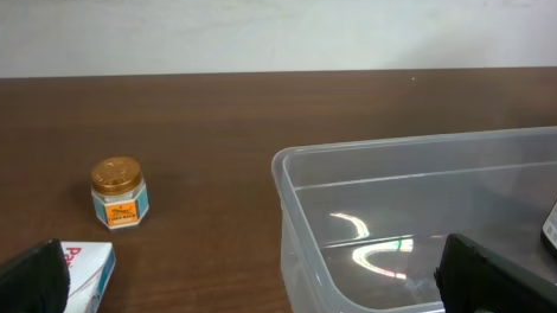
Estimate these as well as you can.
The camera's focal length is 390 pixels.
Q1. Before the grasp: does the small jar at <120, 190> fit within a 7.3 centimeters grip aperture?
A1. yes

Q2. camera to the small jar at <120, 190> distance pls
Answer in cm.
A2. about 30.5 centimeters

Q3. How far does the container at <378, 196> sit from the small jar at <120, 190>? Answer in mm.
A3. about 202 millimeters

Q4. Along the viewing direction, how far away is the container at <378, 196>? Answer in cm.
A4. about 29.6 centimeters

